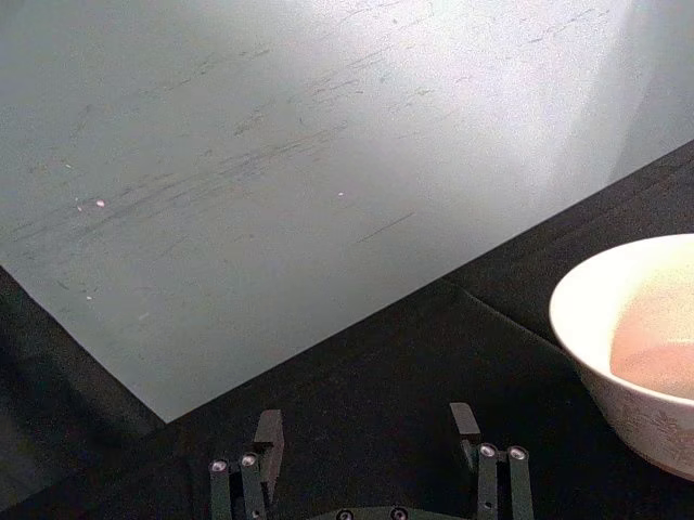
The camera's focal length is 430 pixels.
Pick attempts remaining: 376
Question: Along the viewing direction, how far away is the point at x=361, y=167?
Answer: That's 27.7 inches.

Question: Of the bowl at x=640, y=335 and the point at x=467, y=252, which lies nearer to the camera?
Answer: The bowl at x=640, y=335, by the look of it.

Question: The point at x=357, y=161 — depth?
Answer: The depth is 27.5 inches.

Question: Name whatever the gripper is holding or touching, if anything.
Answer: Nothing; its fingers are open and empty.

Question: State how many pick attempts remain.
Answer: 376 pick attempts

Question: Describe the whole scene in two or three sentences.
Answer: A scuffed, pale grey flat surface with a few small pinkish specks fills the upper part of the view, bordered by black fabric. A whitish bowl with a pinkish interior sits on the black fabric at the right, partly cut off by the edge of the photo. Two dark gripper fingers reach in from the bottom, spread apart.

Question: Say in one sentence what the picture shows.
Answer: An open gripper is over black fabric, with a pale bowl to the right and a scratched grey surface beyond.

